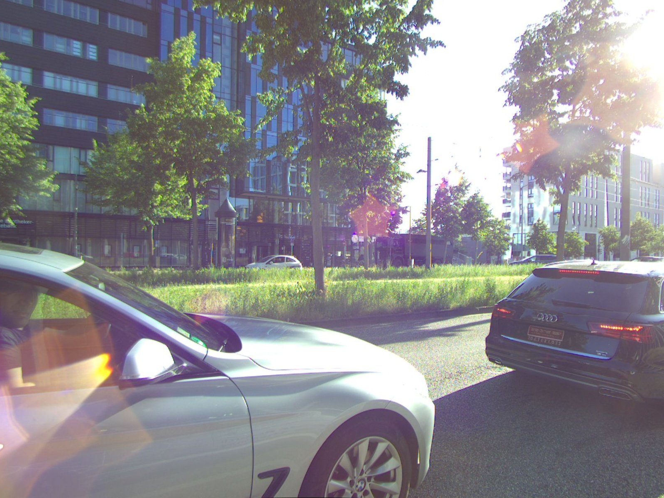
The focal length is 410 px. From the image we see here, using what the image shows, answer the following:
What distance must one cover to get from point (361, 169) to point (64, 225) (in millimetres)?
29761

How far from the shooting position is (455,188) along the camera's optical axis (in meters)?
43.7

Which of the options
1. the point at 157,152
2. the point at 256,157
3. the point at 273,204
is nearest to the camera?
the point at 256,157

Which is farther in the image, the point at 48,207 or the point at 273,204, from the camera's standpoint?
the point at 273,204

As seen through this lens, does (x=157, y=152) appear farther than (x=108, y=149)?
No

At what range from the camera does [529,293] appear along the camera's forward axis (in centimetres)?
481

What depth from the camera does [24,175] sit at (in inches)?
929

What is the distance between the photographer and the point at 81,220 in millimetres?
37599

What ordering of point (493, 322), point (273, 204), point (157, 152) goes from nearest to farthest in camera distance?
point (493, 322)
point (157, 152)
point (273, 204)

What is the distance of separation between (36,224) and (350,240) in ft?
114

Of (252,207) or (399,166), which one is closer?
(399,166)

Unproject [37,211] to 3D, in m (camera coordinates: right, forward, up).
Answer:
(-26.56, 35.51, 3.23)

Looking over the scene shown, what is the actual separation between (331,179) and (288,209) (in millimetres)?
34290

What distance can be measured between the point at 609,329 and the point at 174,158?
17.2 metres

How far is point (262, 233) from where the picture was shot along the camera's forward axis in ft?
155

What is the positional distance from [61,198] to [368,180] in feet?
98.8

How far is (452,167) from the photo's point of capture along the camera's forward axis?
146 feet

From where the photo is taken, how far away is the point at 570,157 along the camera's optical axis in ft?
46.4

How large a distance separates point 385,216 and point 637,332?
110ft

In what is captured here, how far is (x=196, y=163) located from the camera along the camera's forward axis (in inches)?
711

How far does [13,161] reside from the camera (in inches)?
897

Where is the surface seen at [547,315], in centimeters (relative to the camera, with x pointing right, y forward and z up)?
(211, 413, -62)

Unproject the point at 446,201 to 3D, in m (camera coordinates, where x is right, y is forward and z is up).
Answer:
(12.32, 45.01, 4.94)
